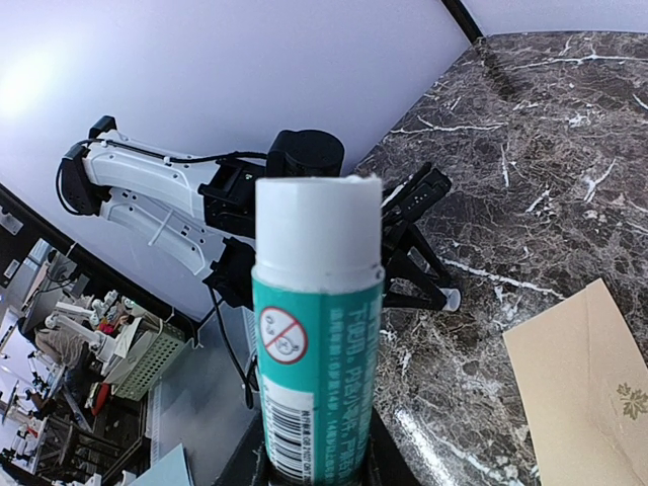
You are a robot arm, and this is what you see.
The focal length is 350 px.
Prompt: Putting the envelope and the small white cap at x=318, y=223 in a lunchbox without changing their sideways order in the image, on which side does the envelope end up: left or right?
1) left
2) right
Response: 2) right

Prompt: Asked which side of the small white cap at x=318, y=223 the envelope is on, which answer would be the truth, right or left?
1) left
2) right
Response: 2) right

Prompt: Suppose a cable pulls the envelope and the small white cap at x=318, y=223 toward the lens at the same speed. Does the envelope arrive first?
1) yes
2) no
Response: 2) no

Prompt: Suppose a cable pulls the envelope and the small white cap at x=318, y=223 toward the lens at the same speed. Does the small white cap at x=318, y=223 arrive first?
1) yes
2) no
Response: 1) yes

